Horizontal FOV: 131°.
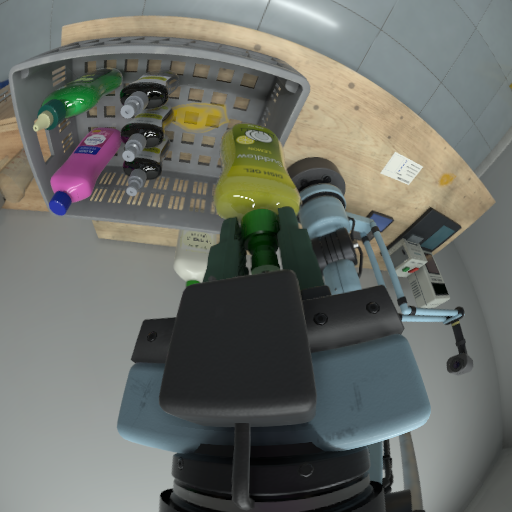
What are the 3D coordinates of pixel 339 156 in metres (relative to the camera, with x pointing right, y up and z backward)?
(0.195, 0.233, -0.465)

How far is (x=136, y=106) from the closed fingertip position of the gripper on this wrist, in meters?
0.215

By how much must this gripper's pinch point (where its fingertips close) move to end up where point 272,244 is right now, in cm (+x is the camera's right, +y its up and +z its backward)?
(0.7, -1.2, 1.6)

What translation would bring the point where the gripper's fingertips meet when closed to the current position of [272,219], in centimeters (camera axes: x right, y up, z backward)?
(0.7, 0.4, 1.3)

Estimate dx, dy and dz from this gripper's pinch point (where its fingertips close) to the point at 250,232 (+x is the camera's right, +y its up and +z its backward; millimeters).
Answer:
(-7, -5, 18)

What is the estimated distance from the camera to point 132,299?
58.4 centimetres

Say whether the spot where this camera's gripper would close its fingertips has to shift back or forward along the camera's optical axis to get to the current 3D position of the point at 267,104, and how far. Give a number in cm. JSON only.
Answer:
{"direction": "forward", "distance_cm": 17.3}

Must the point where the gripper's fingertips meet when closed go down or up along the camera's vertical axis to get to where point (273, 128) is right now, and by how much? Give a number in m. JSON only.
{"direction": "up", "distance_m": 0.163}

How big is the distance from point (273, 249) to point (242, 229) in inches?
0.99

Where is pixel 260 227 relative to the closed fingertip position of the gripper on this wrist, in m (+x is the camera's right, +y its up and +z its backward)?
(-0.001, -0.002, 0.019)

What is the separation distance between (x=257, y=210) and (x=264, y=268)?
0.131ft

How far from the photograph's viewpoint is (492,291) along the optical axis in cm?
122.2

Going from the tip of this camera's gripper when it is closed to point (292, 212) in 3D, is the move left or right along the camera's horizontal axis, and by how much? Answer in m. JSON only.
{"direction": "right", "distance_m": 0.019}

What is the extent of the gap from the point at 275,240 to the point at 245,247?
0.021 metres

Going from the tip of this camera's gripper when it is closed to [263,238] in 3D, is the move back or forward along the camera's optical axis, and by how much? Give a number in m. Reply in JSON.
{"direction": "back", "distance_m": 0.019}

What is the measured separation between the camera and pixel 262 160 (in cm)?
17.0

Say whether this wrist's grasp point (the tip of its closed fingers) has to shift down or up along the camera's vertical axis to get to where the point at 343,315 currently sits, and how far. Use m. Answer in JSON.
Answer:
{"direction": "down", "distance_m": 0.038}

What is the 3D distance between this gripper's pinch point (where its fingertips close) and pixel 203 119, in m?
0.332

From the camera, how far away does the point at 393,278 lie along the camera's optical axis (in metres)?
0.452

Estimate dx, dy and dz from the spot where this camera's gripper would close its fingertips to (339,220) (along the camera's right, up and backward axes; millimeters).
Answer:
(157, 49, -251)
